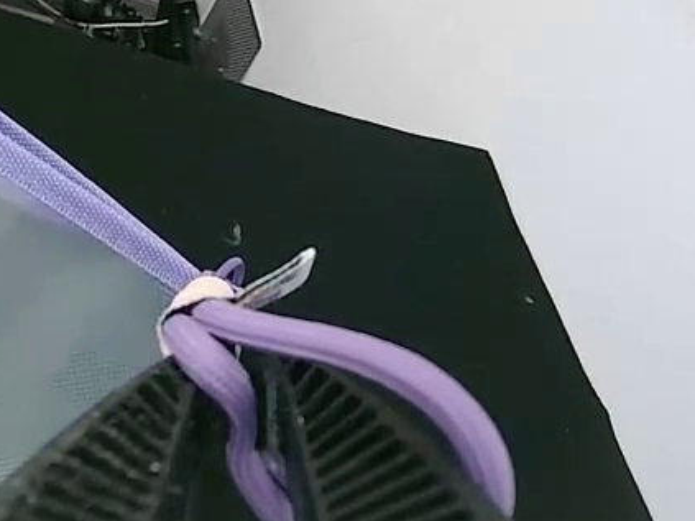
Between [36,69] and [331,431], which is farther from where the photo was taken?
[36,69]

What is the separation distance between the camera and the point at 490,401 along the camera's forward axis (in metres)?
0.541

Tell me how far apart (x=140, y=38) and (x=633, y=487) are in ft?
4.709

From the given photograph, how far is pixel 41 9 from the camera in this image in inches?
64.99

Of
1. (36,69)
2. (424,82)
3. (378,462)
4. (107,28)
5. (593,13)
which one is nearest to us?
(378,462)

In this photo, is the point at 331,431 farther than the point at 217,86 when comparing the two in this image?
No

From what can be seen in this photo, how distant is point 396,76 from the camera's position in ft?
3.093

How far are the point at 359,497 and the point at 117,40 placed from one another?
5.608ft

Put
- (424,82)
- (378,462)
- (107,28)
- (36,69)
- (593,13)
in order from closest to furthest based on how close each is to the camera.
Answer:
1. (378,462)
2. (36,69)
3. (593,13)
4. (424,82)
5. (107,28)

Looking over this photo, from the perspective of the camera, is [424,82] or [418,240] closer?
[418,240]

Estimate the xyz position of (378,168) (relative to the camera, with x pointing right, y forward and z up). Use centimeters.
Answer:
(2.7, 64.2, 8.0)

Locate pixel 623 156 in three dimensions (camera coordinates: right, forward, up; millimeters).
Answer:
(230, 638, 87)

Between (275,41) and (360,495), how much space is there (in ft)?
4.124

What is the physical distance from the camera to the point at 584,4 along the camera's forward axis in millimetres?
696

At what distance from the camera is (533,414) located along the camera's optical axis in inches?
21.90

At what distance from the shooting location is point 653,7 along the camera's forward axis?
2.076 ft

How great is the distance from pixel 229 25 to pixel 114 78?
989 mm

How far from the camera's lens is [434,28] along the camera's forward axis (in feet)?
2.917

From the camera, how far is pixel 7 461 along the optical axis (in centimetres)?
31.5

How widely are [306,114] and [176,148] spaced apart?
0.148 meters

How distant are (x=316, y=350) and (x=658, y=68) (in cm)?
58.9

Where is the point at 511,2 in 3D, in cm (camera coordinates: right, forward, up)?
(17.1, 78.0, 27.0)

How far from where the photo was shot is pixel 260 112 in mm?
601
